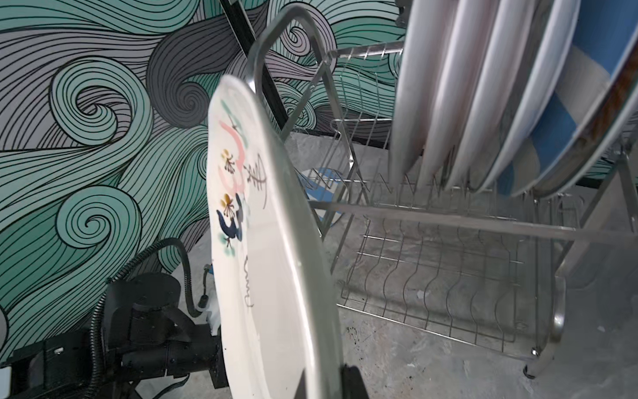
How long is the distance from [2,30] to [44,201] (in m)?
0.260

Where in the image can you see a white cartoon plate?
[261, 251]

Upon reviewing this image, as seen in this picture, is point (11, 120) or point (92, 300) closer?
point (11, 120)

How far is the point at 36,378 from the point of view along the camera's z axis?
0.295m

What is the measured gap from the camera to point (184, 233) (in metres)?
0.798

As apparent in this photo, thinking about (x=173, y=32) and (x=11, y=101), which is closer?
(x=11, y=101)

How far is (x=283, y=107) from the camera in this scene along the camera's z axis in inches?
37.32

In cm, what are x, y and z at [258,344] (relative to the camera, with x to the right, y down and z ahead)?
(-3.7, 8.3, 17.7)

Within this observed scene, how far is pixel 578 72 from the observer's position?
0.547 ft

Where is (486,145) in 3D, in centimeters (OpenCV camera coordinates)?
(11.3, -3.3, 19.5)

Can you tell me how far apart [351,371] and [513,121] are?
16.9 cm

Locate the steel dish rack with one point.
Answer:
(442, 228)

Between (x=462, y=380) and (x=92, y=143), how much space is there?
0.770 meters

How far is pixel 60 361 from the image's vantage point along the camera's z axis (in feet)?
1.014

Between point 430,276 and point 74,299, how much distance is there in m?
0.732

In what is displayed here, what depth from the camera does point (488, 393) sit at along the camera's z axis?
0.395 meters

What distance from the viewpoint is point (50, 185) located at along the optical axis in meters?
0.565

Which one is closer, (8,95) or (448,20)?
(448,20)

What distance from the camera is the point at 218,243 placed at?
8.72 inches
